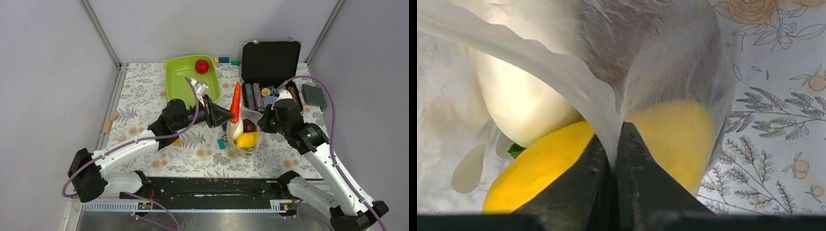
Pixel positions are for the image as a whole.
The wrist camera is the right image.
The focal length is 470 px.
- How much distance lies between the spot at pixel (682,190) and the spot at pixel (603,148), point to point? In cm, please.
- About 3.4 cm
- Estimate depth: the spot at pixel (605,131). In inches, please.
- About 5.0 in
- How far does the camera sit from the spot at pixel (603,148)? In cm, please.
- About 12.2 cm
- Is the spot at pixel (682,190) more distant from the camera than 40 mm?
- Yes
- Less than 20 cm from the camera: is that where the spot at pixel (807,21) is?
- No
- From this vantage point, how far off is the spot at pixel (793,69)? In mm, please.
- About 329 mm
